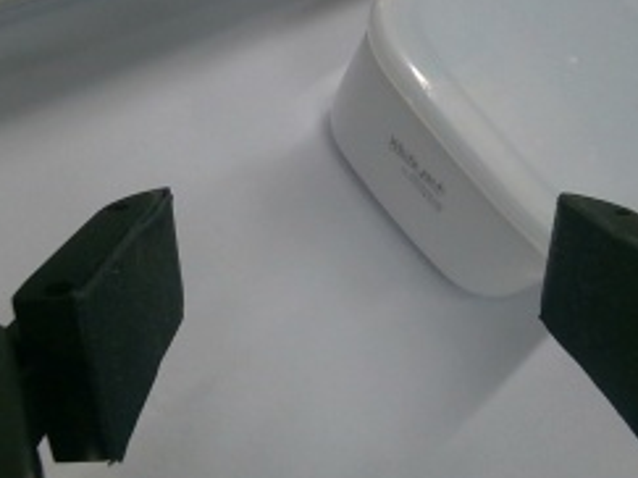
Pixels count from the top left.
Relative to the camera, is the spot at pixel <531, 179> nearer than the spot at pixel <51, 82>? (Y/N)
Y
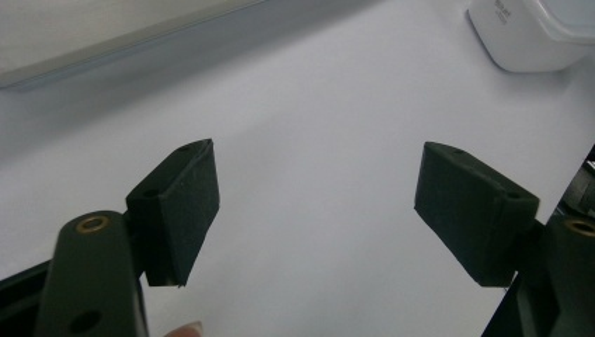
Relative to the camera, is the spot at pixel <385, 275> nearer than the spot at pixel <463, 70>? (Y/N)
Y
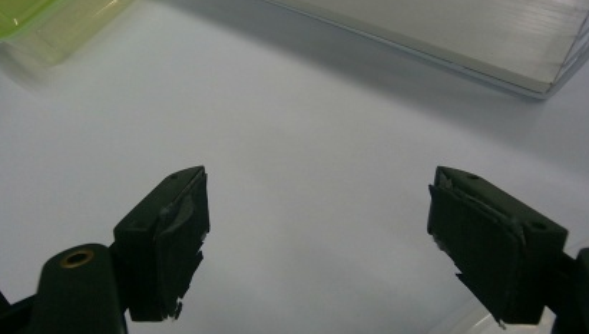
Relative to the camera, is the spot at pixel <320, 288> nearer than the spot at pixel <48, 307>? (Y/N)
N
